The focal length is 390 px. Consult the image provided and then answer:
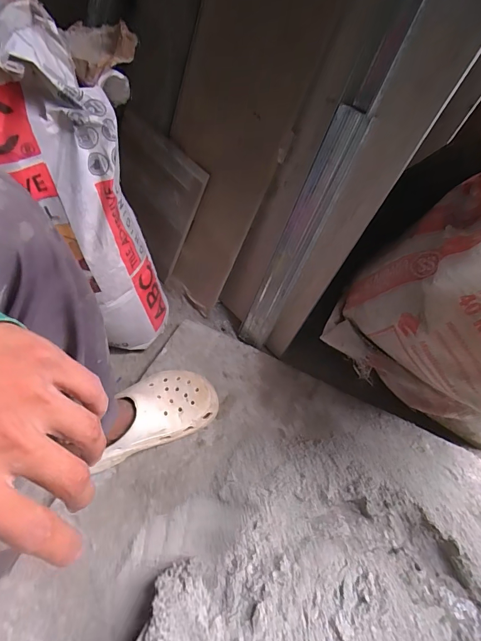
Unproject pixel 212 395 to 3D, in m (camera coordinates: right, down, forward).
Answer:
(-0.045, 0.121, 0.621)

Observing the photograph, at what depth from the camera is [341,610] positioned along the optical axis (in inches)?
18.87

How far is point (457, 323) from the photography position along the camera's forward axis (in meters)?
0.458

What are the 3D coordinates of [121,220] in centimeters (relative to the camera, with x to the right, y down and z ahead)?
(-16.6, -13.9, 53.9)

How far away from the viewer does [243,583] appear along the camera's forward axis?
497 mm

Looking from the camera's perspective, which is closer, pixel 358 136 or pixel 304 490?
pixel 358 136

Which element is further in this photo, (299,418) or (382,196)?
(299,418)

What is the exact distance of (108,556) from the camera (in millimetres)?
545

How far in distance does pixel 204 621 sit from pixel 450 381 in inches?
16.43

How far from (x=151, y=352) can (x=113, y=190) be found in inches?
12.87

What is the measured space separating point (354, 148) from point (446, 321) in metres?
0.246

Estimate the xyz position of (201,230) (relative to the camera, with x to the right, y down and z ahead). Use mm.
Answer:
(-73, -168, 720)

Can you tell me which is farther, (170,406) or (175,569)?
(170,406)

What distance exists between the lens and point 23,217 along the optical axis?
268mm

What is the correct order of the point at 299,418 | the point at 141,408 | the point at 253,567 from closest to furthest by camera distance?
the point at 253,567 → the point at 141,408 → the point at 299,418

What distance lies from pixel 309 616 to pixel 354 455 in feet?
0.706

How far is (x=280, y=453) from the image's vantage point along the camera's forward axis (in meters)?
0.596

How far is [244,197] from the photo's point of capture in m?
0.648

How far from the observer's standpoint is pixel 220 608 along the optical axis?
0.486m

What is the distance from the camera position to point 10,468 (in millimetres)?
171

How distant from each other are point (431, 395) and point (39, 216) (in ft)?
1.745

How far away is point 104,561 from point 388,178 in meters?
0.644

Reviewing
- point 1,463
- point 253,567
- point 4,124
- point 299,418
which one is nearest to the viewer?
point 1,463
